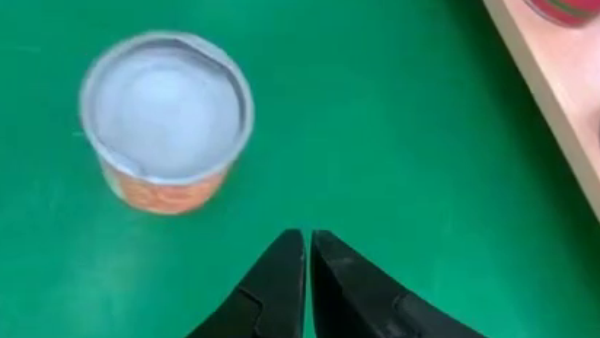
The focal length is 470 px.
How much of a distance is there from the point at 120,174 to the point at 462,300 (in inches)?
7.17

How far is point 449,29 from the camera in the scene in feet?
0.994

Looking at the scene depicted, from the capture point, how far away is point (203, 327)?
0.211ft

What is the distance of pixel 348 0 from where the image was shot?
28.8 centimetres

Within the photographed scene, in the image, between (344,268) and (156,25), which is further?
(156,25)

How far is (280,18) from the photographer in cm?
27.1

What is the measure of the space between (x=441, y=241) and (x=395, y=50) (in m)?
0.114

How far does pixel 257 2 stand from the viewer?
270 millimetres

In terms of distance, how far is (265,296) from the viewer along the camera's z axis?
0.073 m

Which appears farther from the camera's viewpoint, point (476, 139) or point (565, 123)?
point (476, 139)

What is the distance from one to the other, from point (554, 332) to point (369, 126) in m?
0.148

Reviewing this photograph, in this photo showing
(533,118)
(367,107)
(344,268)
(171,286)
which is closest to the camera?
(344,268)

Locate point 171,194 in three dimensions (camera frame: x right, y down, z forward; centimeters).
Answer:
(-5.1, 1.0, 18.5)

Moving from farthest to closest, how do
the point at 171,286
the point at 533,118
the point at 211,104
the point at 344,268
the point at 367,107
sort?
the point at 533,118 → the point at 367,107 → the point at 171,286 → the point at 211,104 → the point at 344,268

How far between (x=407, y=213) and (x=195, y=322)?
0.400ft

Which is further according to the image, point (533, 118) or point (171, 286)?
point (533, 118)

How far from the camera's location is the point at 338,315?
78mm

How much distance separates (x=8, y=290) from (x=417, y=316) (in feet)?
0.628

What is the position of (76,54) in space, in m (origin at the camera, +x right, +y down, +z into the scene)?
(-0.112, -0.057, 0.232)

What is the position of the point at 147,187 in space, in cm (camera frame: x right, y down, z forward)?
(-5.8, 0.7, 17.8)

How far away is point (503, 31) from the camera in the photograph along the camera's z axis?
26.4cm

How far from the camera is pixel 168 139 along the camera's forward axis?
0.178 m

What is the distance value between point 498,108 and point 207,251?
0.194 metres
